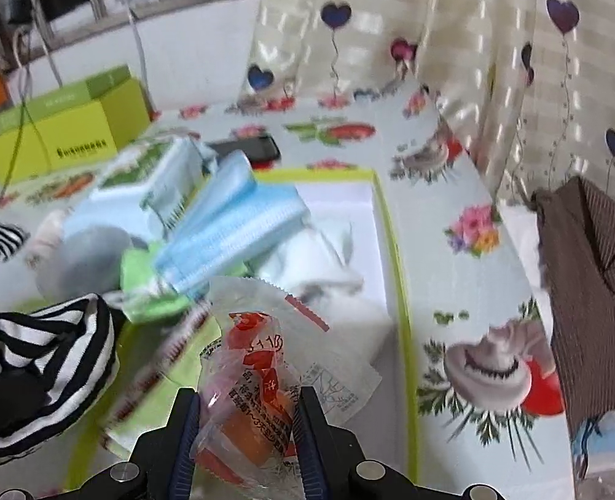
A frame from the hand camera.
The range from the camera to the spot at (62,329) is 0.106 m.
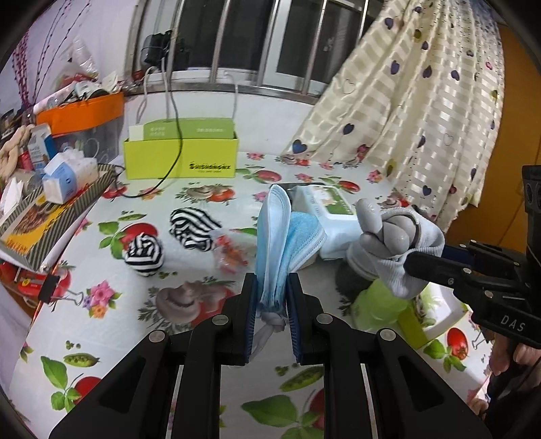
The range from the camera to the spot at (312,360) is 0.065 m.
